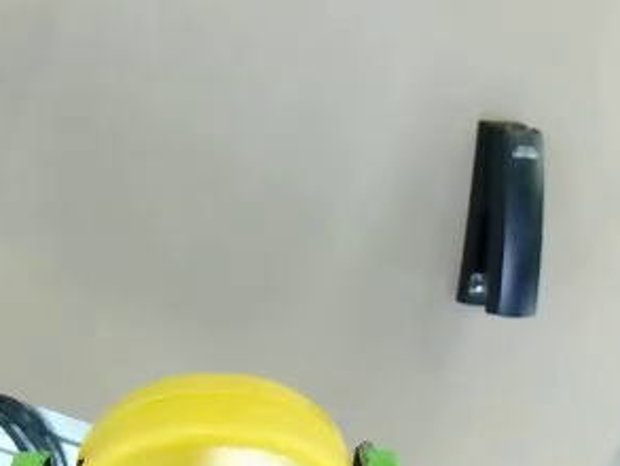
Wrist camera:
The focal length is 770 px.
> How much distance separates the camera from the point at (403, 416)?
51.7 cm
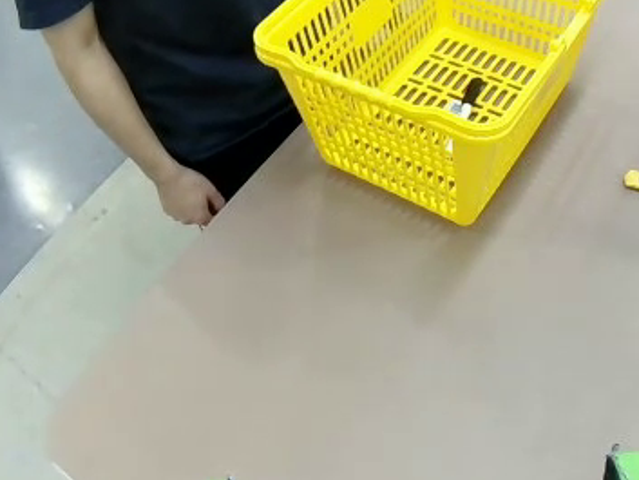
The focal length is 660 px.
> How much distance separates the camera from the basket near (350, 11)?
67.8 cm
